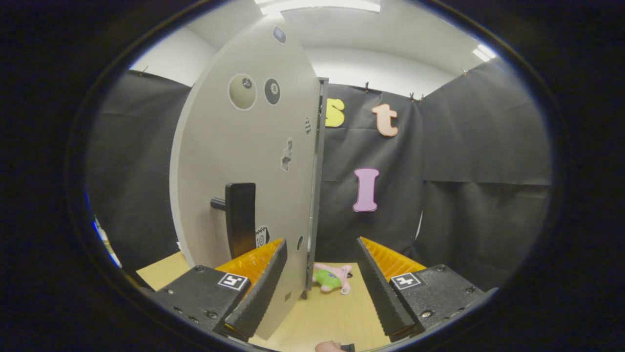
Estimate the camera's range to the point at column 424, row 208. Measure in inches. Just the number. 35.4
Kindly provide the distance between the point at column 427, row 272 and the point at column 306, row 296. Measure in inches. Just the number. 26.9
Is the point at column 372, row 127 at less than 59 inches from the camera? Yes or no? yes
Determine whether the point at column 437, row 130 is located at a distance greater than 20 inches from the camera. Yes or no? yes
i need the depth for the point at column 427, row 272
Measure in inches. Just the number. 2.7
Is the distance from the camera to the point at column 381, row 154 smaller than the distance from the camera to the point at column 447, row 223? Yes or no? no
